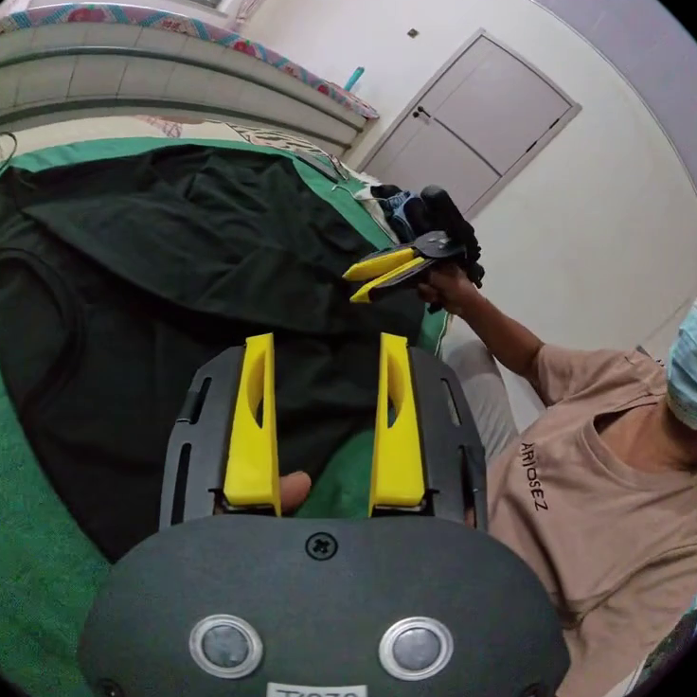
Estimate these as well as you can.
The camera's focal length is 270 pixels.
Depth check: is pixel x=155, y=466 in front of pixel x=329, y=304 from the camera's point of view?
(A) No
(B) Yes
(B) Yes
How far away from the viewer does pixel x=495, y=162 sit?
(A) 169.3 cm
(B) 95.2 cm
(A) 169.3 cm
how far away is pixel x=365, y=126 from the camera in this shot
(A) 93.2 cm
(B) 390.3 cm
(C) 190.8 cm
(C) 190.8 cm
Can you tell if pixel x=284, y=108 is more than 280 cm away from the camera?
(A) No
(B) Yes
(A) No
Could you estimate how far pixel x=350, y=161 is from the camera?
(A) 434.3 cm
(B) 104.6 cm
(C) 213.2 cm
(C) 213.2 cm
Pixel x=126, y=163 closer than 60 cm to the lens?
(A) Yes
(B) No
(A) Yes
Please compute the straight-line distance between pixel x=126, y=163 and pixel x=365, y=126.
(A) 144.7 cm
(B) 245.2 cm
(C) 85.4 cm
(D) 50.4 cm
(B) 245.2 cm
